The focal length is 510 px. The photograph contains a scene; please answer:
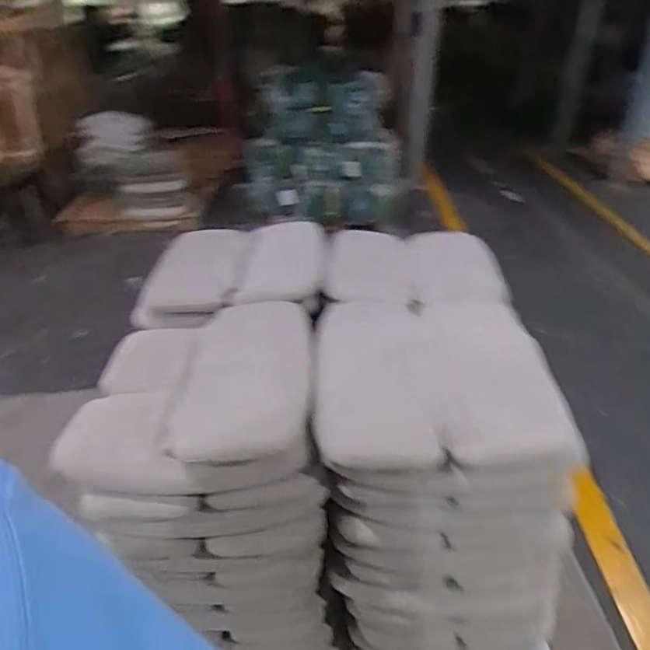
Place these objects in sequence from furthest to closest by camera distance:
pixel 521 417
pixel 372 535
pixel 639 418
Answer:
pixel 639 418 > pixel 372 535 > pixel 521 417

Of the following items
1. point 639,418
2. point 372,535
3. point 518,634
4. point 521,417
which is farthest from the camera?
point 639,418

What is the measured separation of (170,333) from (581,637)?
1227 mm

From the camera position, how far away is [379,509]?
88.8 cm

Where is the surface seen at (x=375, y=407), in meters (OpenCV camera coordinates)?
(0.085, 0.138, 0.853)

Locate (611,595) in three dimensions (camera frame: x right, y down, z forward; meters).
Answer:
(0.877, 0.827, 1.568)

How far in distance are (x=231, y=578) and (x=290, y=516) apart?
0.187 meters

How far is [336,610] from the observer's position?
1.081 metres

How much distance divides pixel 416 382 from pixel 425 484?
0.167m

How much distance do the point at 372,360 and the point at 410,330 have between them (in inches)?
4.36

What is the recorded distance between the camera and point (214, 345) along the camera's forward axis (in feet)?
3.479

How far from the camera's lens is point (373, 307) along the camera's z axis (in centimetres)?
106.9

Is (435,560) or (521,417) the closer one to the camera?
(521,417)

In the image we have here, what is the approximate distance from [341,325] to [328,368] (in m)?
0.139

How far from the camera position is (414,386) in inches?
34.45

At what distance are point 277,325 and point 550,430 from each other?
21.57 inches

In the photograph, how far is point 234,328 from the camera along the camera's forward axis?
1092 millimetres

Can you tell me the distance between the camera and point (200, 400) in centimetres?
93.6

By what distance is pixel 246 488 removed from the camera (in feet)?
2.741

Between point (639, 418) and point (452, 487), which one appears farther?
point (639, 418)

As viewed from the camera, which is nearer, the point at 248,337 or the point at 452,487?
the point at 452,487

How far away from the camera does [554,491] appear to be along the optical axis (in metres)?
0.846

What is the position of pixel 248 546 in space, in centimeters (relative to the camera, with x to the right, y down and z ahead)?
(-13.5, 38.9, 90.1)
